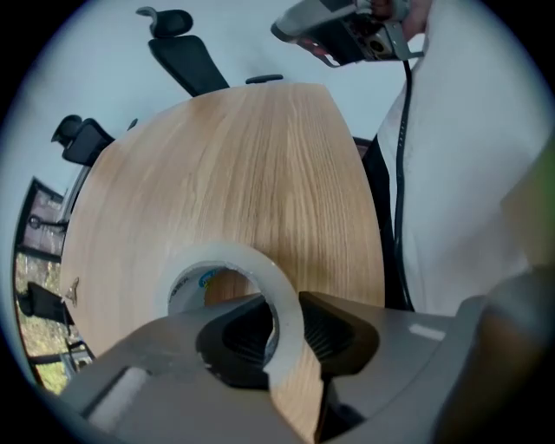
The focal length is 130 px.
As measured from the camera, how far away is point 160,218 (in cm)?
13.1

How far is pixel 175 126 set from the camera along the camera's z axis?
0.666ft
